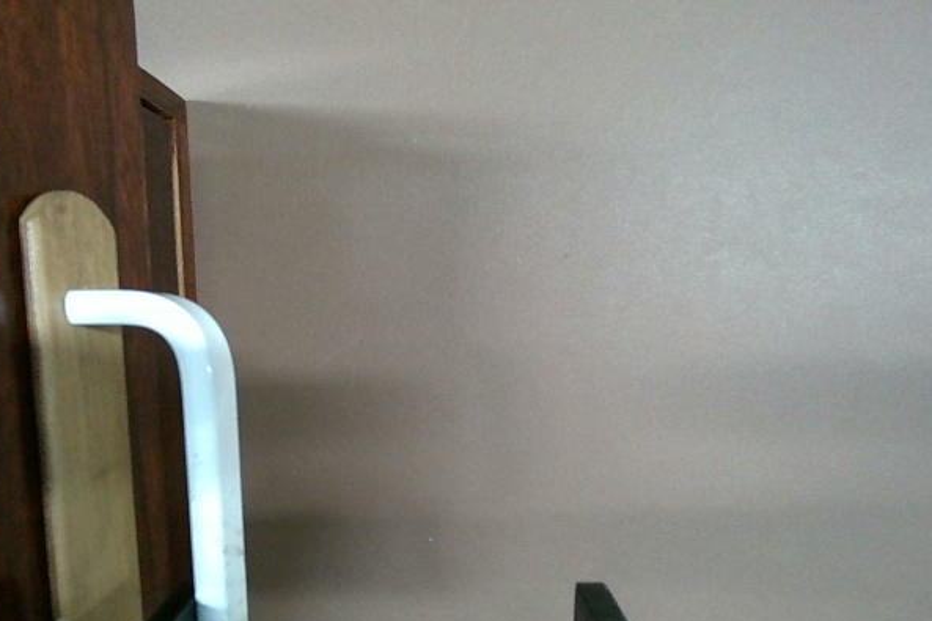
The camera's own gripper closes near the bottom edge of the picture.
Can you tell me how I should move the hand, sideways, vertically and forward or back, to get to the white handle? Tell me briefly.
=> That's 39mm to the left, 74mm up and 32mm back.
